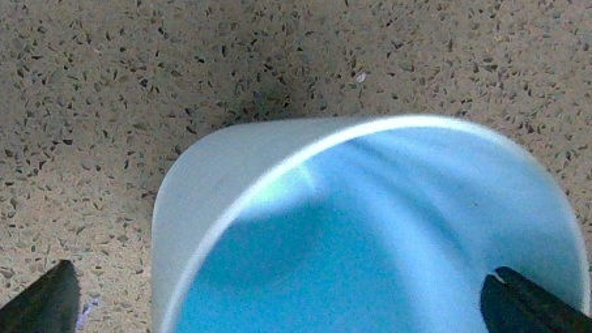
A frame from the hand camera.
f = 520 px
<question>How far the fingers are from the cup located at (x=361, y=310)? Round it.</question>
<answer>2 inches</answer>
